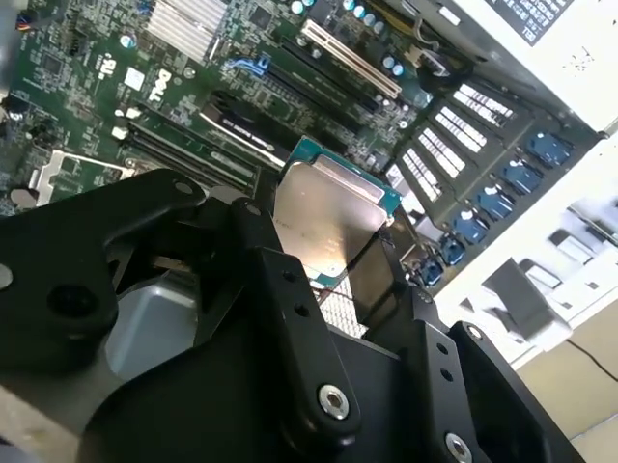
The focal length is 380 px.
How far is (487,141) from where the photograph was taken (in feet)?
0.786

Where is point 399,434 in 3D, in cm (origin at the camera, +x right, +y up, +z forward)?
(1.7, -3.8, 7.1)

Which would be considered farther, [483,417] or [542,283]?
[542,283]

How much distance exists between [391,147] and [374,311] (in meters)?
0.230

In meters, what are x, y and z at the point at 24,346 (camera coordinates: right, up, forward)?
(-0.040, -0.016, 0.054)

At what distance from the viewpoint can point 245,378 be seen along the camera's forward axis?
0.069 metres

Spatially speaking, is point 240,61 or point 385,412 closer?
point 385,412

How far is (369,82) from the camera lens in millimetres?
296

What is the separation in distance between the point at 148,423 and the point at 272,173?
10.2cm

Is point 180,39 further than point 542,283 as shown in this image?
No

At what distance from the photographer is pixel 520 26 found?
0.150 m

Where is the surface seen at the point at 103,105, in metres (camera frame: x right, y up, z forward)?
(-0.160, 0.098, 0.297)

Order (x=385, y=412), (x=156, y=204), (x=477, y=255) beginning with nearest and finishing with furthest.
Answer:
(x=385, y=412), (x=156, y=204), (x=477, y=255)

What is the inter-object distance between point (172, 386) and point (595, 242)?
50.4 centimetres

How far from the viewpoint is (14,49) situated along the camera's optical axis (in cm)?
28.5

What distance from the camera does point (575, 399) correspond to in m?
2.214

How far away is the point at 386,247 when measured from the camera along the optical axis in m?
0.144

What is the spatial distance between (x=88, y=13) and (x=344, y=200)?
0.250 meters

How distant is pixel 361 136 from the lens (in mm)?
324

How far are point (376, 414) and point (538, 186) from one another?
192 millimetres

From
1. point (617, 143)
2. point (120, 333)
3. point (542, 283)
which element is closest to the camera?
point (617, 143)

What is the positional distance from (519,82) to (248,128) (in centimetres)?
15.8

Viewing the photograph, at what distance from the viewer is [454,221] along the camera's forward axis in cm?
24.2
